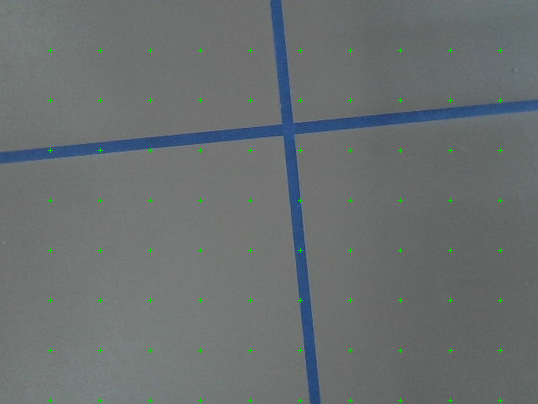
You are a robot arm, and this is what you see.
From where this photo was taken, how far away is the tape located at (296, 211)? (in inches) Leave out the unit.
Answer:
13.8
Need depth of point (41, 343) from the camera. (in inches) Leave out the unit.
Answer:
13.8
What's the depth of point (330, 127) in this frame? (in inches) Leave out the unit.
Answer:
13.6
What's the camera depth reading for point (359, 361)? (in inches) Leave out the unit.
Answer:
14.1
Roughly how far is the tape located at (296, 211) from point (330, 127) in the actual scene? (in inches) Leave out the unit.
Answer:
3.2
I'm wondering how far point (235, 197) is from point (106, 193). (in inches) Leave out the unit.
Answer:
4.5
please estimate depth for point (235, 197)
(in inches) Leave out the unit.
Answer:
13.7
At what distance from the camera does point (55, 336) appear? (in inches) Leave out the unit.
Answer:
13.8
